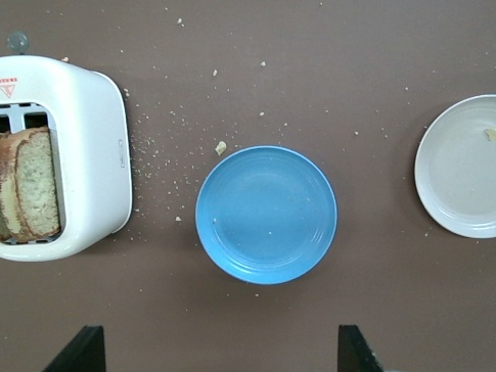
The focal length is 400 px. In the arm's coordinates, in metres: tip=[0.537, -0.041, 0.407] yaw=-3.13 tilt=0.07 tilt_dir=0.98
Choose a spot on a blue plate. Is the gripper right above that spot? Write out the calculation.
Blue plate: at (266, 202)
Spot straight below the gripper: (252, 185)
Offset right in the picture ≈ 0.019 m
Offset up in the picture ≈ -0.025 m
Picture right, in the arm's axes = (cos(yaw), sin(yaw)) = (cos(-3.13), sin(-3.13)) = (-1.000, -0.012)
Picture up, in the arm's axes = (-sin(yaw), cos(yaw)) = (0.012, -1.000)
Move = offset right * picture right + offset up * picture up = 0.019 * (-1.000, -0.012) + (-0.025) * (0.012, -1.000) = (-0.019, 0.025) m
New position = tip + move = (0.537, -0.041) + (-0.019, 0.025) = (0.518, -0.016) m
Length of the move = sqrt((-0.019)^2 + 0.025^2) = 0.031 m
Lined up (within 0.02 m)? 0.031 >= 0.02, so no
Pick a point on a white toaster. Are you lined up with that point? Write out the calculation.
White toaster: at (13, 93)
Spot straight below the gripper: (252, 185)
Offset right in the picture ≈ -0.241 m
Offset up in the picture ≈ 0.122 m
Picture right, in the arm's axes = (cos(yaw), sin(yaw)) = (cos(-3.13), sin(-3.13)) = (-1.000, -0.012)
Picture up, in the arm's axes = (-sin(yaw), cos(yaw)) = (0.012, -1.000)
Move = offset right * picture right + offset up * picture up = -0.241 * (-1.000, -0.012) + 0.122 * (0.012, -1.000) = (0.242, -0.119) m
New position = tip + move = (0.537, -0.041) + (0.242, -0.119) = (0.779, -0.160) m
Length of the move = sqrt(0.242^2 + (-0.119)^2) = 0.270 m
Lined up (within 0.02 m)? 0.270 >= 0.02, so no
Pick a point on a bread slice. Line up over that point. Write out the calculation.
Bread slice: at (23, 156)
Spot straight below the gripper: (252, 185)
Offset right in the picture ≈ -0.204 m
Offset up in the picture ≈ 0.060 m
Picture right, in the arm's axes = (cos(yaw), sin(yaw)) = (cos(-3.13), sin(-3.13)) = (-1.000, -0.012)
Picture up, in the arm's axes = (-sin(yaw), cos(yaw)) = (0.012, -1.000)
Move = offset right * picture right + offset up * picture up = -0.204 * (-1.000, -0.012) + 0.060 * (0.012, -1.000) = (0.205, -0.058) m
New position = tip + move = (0.537, -0.041) + (0.205, -0.058) = (0.742, -0.099) m
Length of the move = sqrt(0.205^2 + (-0.058)^2) = 0.213 m
Lined up before the move (within 0.02 m)? 0.213 >= 0.02, so no
